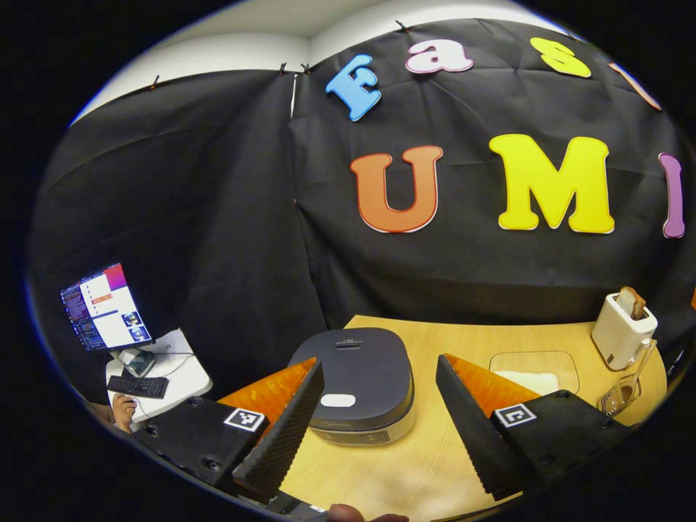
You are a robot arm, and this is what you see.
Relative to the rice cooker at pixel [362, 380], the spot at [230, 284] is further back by 0.517 m.
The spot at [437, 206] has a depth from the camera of 0.587 m.
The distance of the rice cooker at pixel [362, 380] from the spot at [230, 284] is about 0.710 m.
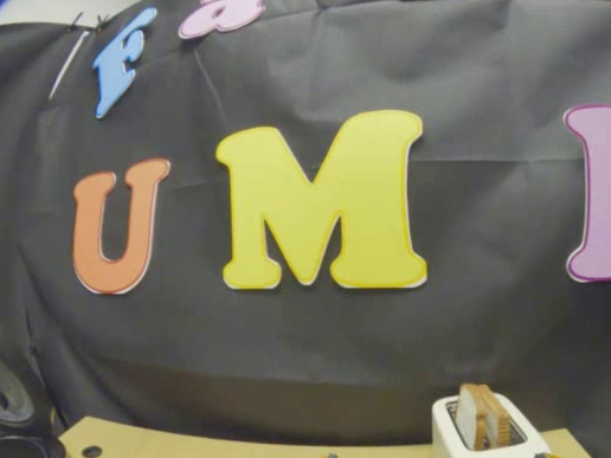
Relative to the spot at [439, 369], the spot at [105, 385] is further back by 0.272 m.
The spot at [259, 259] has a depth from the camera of 0.665 m.
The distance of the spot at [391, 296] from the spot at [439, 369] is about 0.158 m.
